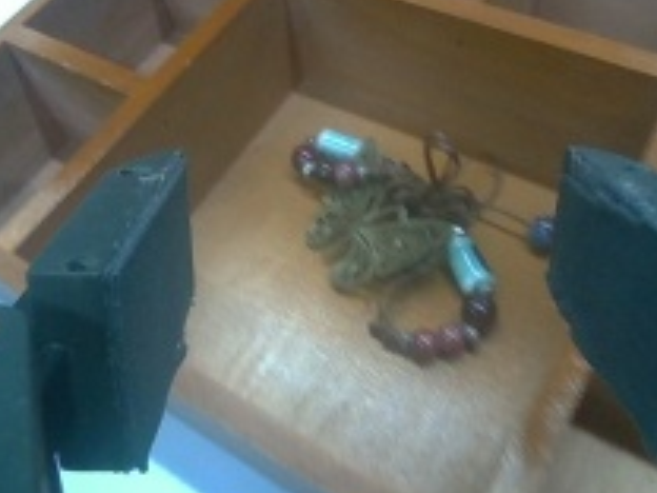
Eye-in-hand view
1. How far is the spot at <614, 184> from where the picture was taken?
Approximately 3.5 in
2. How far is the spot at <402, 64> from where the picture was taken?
Approximately 8.4 in
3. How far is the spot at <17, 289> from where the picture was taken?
Approximately 6.3 in
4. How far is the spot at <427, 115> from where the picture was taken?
Approximately 8.7 in
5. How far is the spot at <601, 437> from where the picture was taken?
Approximately 6.8 in
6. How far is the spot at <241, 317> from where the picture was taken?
Approximately 8.0 in
